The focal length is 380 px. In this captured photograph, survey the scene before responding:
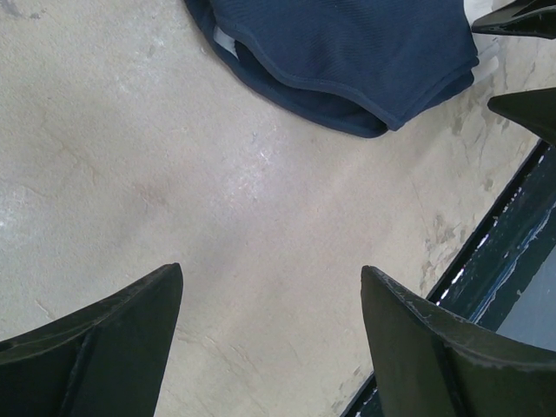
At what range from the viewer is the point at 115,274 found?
226 mm

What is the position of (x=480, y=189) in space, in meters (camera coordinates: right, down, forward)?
(0.200, -0.018, 0.363)

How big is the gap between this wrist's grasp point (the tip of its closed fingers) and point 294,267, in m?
0.14

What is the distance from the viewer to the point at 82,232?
212mm

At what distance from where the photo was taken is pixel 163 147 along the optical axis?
8.72 inches

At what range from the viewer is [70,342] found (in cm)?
7.6

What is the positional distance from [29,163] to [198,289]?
0.12 metres

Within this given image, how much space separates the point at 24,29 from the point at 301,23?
14.8 cm

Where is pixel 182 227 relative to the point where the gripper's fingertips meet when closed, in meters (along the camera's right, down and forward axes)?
(-0.057, -0.013, 0.089)

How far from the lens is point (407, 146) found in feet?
1.01

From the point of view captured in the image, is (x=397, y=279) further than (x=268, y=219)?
Yes

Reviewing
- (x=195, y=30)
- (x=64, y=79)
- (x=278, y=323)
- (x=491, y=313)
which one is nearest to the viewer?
(x=64, y=79)

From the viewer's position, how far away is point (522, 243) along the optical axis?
0.41 metres

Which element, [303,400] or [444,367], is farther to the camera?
[303,400]

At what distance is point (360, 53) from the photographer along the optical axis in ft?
0.84

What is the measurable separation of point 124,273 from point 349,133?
0.18 meters

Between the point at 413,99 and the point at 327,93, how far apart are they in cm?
7.2

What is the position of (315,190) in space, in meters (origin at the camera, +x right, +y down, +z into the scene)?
(0.028, -0.013, 0.276)

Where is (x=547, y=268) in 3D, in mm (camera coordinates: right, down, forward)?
(328, 73, 441)

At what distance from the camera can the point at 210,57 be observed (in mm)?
222

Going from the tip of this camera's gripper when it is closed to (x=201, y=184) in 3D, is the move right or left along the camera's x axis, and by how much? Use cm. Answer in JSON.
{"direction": "left", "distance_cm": 4.5}

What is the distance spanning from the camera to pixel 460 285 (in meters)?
0.38

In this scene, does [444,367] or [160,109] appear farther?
[160,109]

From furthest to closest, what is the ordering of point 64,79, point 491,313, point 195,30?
point 491,313 > point 195,30 > point 64,79

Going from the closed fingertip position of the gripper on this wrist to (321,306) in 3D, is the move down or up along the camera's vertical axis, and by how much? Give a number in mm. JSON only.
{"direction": "down", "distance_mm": 54}

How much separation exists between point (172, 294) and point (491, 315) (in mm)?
396

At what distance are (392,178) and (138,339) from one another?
250mm
